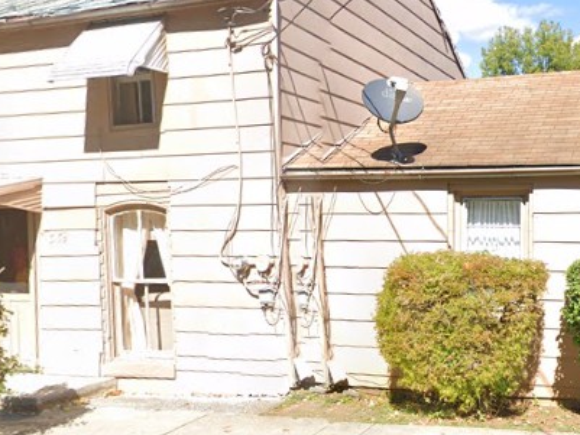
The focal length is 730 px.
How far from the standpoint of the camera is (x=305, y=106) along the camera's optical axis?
9.27 m

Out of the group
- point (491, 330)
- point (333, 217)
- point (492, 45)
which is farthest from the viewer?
point (492, 45)

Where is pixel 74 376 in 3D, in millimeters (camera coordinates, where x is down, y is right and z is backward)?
(2064, -2800, -9478)

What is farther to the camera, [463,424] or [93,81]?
[93,81]

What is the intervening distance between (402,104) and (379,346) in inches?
115

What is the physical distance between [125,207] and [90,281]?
107 centimetres

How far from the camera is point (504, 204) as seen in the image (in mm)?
8175

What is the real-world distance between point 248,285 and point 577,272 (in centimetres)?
362

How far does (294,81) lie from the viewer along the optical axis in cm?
895

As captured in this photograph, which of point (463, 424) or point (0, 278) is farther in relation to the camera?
point (0, 278)

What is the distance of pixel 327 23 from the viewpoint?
392 inches

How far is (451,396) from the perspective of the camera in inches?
280

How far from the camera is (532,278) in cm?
722

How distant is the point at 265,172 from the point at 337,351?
7.55 ft

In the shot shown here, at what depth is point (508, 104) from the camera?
9.78 meters

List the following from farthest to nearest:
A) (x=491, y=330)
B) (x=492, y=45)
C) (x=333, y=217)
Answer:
(x=492, y=45) > (x=333, y=217) > (x=491, y=330)

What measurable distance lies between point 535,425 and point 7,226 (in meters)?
7.25

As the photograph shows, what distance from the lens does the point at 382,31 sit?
38.9 feet

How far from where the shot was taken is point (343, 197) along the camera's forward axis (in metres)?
8.69

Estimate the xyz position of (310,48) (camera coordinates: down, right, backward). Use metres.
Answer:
(-2.17, 0.26, -9.42)

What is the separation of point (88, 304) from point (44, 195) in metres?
1.54

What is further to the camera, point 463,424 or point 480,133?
point 480,133

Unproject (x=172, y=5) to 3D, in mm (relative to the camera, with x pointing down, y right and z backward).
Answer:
(-2505, -1381, -8597)
